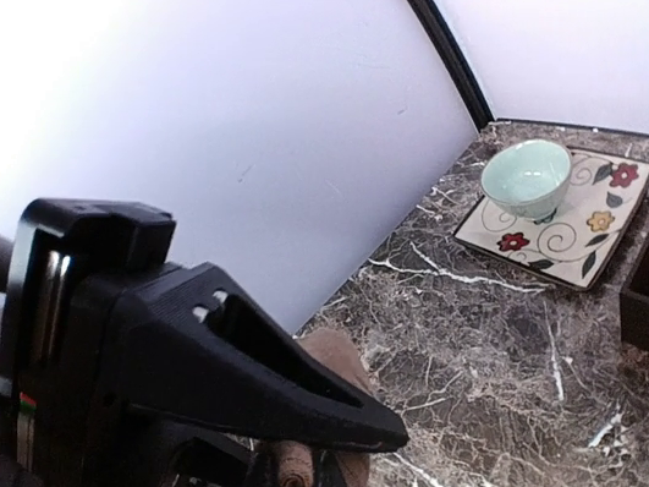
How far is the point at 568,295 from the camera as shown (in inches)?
15.49

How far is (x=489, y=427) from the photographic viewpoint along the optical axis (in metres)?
0.349

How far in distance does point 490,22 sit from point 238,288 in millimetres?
629

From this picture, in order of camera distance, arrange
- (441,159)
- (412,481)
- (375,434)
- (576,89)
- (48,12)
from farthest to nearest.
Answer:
1. (441,159)
2. (576,89)
3. (48,12)
4. (412,481)
5. (375,434)

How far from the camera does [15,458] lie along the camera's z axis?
71 millimetres

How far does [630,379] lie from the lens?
0.294 meters

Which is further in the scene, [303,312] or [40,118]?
[303,312]

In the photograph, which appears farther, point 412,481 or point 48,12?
point 48,12

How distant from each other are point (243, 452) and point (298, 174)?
0.511 meters

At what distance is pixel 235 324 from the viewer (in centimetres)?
12.3

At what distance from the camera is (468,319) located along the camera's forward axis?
45.3 cm

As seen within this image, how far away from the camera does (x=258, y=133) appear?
56.5 centimetres

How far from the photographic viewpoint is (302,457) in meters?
0.084

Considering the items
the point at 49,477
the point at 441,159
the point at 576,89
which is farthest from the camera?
the point at 441,159

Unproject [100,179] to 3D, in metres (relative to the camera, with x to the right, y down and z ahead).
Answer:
(-0.284, -0.084, 0.478)

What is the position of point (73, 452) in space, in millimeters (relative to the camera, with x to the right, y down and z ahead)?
(-54, 46, 72)

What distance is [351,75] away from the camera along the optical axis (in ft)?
2.004

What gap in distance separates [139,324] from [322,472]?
0.048 m

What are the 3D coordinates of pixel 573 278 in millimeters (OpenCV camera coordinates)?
(263, 34, 388)

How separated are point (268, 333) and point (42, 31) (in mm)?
516

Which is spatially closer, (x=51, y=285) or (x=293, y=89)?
(x=51, y=285)

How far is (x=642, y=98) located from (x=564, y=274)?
0.291 metres

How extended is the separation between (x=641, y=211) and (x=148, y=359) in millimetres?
521
